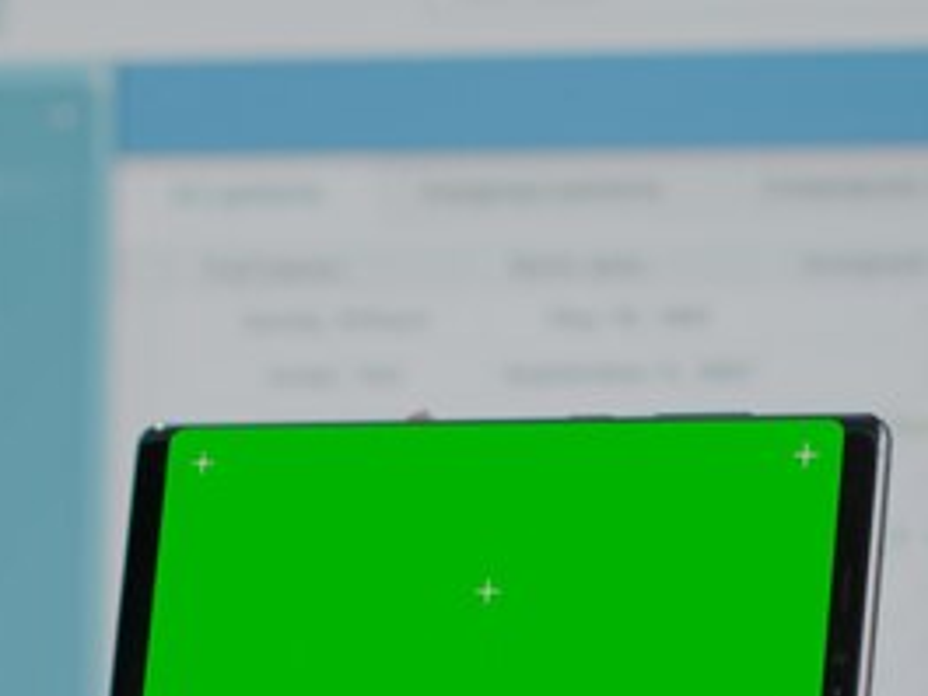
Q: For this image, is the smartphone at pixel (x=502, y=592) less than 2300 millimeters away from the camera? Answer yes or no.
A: Yes.
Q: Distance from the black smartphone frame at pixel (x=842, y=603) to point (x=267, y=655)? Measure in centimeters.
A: 12.4 centimeters.
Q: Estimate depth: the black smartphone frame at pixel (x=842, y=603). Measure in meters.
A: 0.911 meters.
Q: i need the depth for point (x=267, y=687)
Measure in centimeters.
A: 93.8 centimeters.
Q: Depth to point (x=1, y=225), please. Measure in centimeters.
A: 120.2 centimeters.
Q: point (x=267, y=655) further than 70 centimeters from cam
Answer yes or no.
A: Yes.
